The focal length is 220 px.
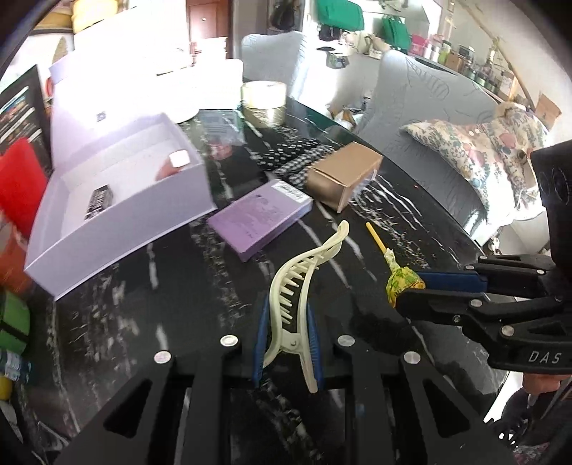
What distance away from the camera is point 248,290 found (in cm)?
16.9

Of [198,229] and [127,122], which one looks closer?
[198,229]

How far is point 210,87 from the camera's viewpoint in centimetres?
36.8

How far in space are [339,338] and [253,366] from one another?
3.5 centimetres

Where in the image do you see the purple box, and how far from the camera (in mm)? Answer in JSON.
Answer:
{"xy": [259, 218], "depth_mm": 194}

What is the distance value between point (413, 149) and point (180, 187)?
0.474 meters

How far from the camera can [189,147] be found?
0.196 metres

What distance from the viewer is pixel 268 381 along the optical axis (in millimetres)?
127

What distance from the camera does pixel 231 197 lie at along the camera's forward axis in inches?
9.11

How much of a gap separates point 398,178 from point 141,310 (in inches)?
13.74

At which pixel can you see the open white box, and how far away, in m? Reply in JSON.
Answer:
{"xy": [118, 203], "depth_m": 0.141}

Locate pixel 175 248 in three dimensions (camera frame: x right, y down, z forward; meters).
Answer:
(-0.103, 0.006, 0.188)

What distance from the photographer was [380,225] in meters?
0.220

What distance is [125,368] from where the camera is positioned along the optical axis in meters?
0.116

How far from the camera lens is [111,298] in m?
0.149

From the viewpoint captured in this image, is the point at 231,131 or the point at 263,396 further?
the point at 231,131

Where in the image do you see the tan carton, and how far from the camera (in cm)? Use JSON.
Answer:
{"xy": [343, 175], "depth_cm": 20.3}

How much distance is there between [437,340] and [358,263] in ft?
0.348

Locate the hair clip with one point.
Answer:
(296, 297)

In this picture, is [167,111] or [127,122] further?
[167,111]

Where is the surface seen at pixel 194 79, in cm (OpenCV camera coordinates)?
(-18.2, -32.4, 32.2)
